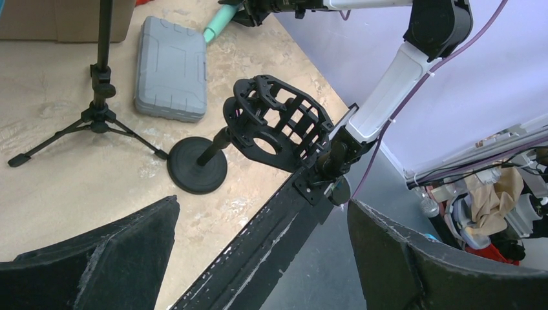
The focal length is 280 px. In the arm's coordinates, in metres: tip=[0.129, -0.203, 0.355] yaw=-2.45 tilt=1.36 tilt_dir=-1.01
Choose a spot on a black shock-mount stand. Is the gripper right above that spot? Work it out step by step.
Black shock-mount stand: pixel (97, 115)
Where the gripper would land: (150, 265)
Offset right in the image ≈ -0.117 m
Offset up in the image ≈ 0.183 m
Image right, in the arm's axes = (cos(yaw), sin(yaw)) = (cos(-2.45), sin(-2.45)) = (-0.770, -0.638)
Image up, in the arm's axes = (-sin(yaw), cos(yaw)) = (0.638, -0.770)
Move = offset right × image right + offset up × image up = -0.117 × (-0.770, -0.638) + 0.183 × (0.638, -0.770) = (0.207, -0.066) m
New position = tip + move = (0.129, -0.203) + (0.207, -0.066) = (0.336, -0.269) m
Distance to move = √(0.207² + (-0.066)²) = 0.217 m
Lined up (within 0.02 m)? 0.217 ≥ 0.02, so no
